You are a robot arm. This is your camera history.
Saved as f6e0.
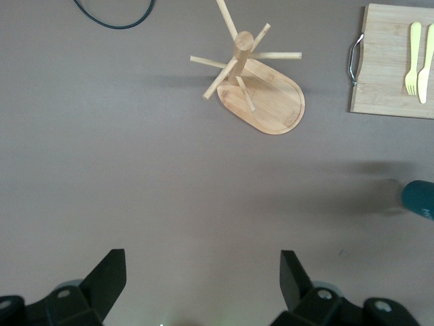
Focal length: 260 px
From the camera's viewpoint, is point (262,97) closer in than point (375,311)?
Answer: No.
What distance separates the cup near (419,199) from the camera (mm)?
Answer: Approx. 582 millimetres.
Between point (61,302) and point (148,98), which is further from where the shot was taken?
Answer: Point (148,98).
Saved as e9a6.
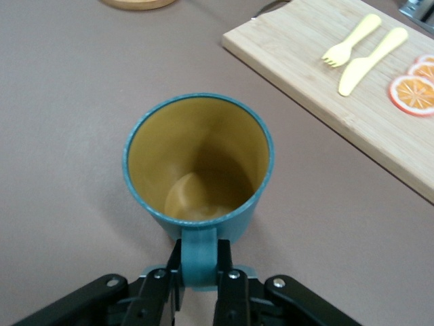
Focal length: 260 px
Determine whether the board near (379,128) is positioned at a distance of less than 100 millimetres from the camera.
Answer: No.
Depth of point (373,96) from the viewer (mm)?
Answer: Approx. 299 millimetres.
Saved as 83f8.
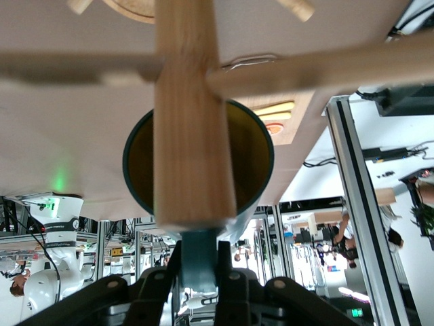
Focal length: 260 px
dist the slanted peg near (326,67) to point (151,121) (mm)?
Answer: Approx. 100 millimetres.
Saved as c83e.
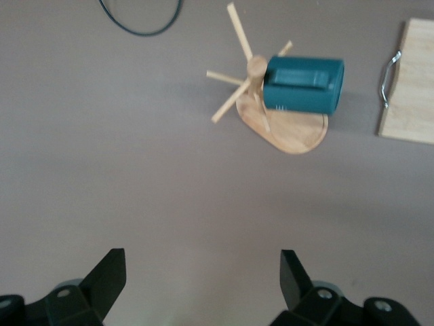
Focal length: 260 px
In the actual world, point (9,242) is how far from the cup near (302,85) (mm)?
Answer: Approx. 862 millimetres.
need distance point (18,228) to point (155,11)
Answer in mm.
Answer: Approx. 679 millimetres.
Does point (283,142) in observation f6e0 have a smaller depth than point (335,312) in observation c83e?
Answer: No.
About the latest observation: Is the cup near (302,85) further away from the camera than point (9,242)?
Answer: No.
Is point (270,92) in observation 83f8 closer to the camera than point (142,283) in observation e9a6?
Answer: Yes.
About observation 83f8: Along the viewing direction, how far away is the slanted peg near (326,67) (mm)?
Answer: Approx. 64 millimetres.
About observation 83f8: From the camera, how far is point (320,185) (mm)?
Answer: Approx. 1332 millimetres.
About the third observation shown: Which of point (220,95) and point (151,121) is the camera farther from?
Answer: Point (151,121).
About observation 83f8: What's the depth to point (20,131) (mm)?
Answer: Approx. 573 millimetres.
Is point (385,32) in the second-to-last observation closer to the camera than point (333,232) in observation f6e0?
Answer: Yes.
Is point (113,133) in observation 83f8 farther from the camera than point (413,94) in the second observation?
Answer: Yes.
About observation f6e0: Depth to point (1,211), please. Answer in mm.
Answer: Approx. 667 millimetres.
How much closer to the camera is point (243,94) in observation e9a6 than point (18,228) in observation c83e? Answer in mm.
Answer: 417 millimetres.
